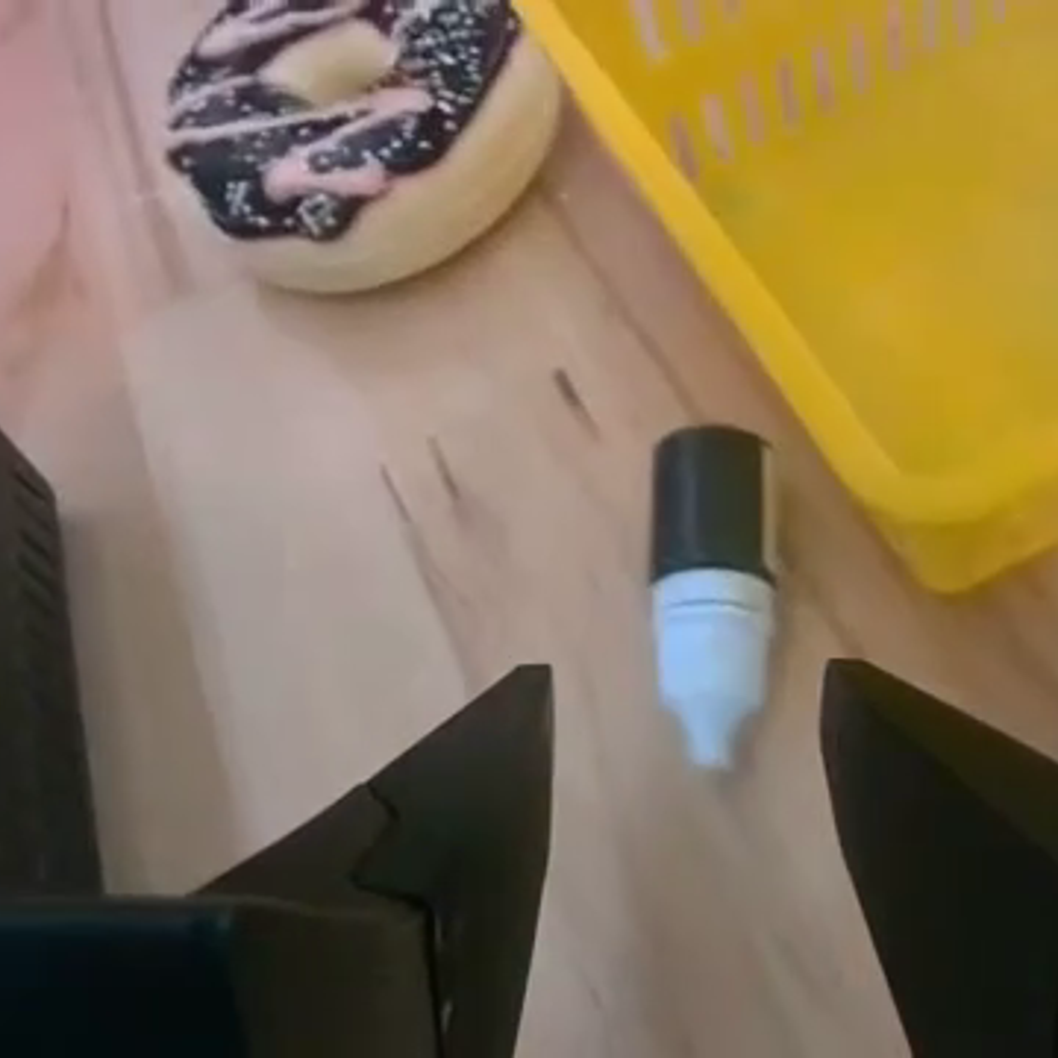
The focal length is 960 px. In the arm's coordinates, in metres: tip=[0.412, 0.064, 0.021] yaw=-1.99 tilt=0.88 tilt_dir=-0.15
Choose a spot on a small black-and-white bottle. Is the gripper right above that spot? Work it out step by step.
Small black-and-white bottle: at (709, 574)
Spot straight below the gripper: (752, 770)
Gap right in the image ~ -0.002 m
Gap up in the image ~ 0.023 m
Image right, in the arm's axes = (cos(yaw), sin(yaw)) = (cos(-1.99), sin(-1.99)) = (-0.407, -0.913)
Image up, in the arm's axes = (-sin(yaw), cos(yaw)) = (0.913, -0.407)
Move = gap right * image right + gap up * image up = -0.002 * (-0.407, -0.913) + 0.023 * (0.913, -0.407) = (0.022, -0.008) m
Goal = tip + move = (0.412, 0.064) + (0.022, -0.008) = (0.434, 0.056) m
Length of the move = sqrt(0.022**2 + (-0.008)**2) = 0.023 m
Lined up (within 0.02 m)? 0.023 >= 0.02, so no
